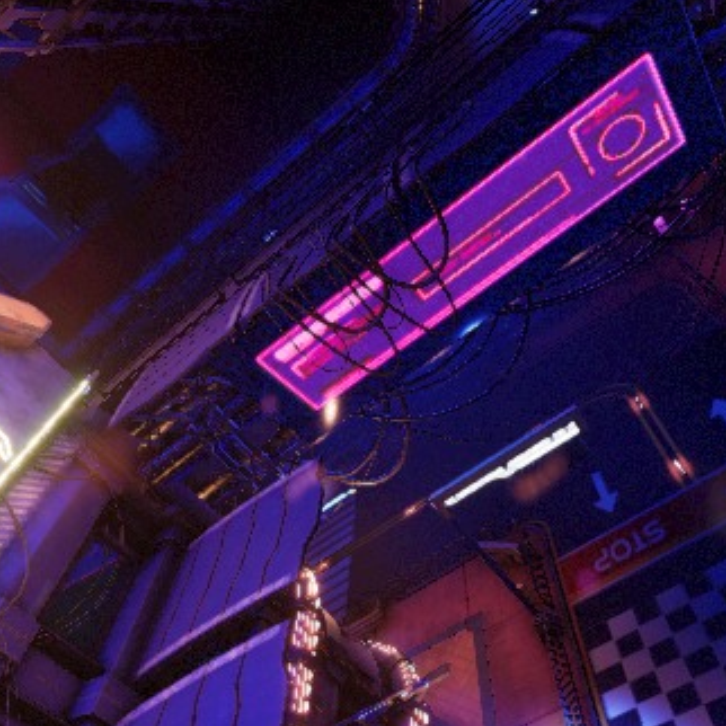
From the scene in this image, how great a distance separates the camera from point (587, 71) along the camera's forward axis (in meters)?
17.2

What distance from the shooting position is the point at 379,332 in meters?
20.6

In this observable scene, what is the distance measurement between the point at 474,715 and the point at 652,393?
54.5 ft

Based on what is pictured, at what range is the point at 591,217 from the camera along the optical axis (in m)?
19.4

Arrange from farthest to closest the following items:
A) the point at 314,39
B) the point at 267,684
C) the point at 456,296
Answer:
the point at 314,39 > the point at 456,296 > the point at 267,684

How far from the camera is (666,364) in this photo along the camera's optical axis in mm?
33064

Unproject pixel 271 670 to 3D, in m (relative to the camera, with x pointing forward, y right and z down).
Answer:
(9.89, -1.31, 4.46)

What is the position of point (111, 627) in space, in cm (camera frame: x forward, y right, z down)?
(1416, -504, 540)

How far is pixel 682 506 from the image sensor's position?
25.1 metres

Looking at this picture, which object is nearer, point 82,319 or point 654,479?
point 654,479

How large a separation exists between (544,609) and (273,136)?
43.6 metres

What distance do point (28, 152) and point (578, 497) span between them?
131ft

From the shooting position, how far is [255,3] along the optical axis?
4648cm

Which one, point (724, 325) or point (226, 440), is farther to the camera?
point (724, 325)

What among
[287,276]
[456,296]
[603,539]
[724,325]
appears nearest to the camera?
[287,276]

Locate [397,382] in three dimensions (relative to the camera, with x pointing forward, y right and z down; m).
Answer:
(21.74, 1.10, 0.73)

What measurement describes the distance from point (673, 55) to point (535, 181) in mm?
3913

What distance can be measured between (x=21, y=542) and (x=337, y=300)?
10137 mm

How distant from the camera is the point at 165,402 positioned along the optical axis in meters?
22.3

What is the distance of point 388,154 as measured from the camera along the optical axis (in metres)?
21.1

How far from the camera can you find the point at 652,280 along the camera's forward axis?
39997 mm

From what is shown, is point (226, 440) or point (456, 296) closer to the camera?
point (456, 296)

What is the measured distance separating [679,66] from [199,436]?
1625cm
